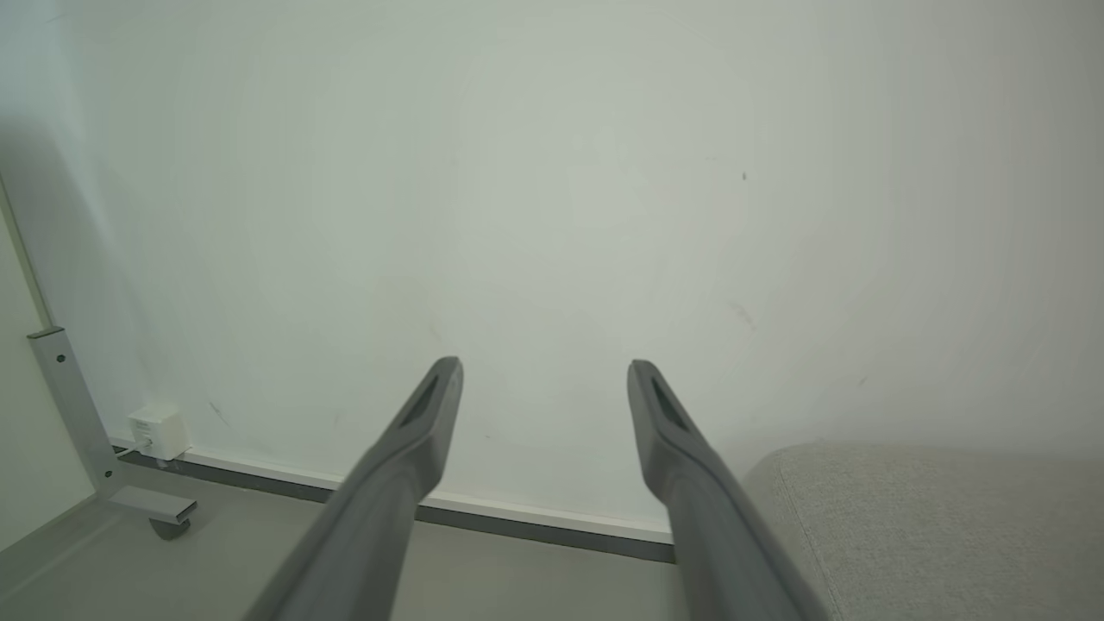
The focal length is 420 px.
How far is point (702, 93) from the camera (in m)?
0.450
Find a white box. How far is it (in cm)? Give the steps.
Location: (159, 429)
Edge pixels: (150, 405), (167, 459)
Size in pixels = sqrt((167 - 150)**2 + (459 - 405)**2) = 57 px
Physical size ~ 11.2 cm
Depth = focal length * physical size / size in pixels = 420 * 11.2 / 57 = 82.5 cm
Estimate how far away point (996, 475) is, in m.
0.336
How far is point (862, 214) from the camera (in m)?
0.459
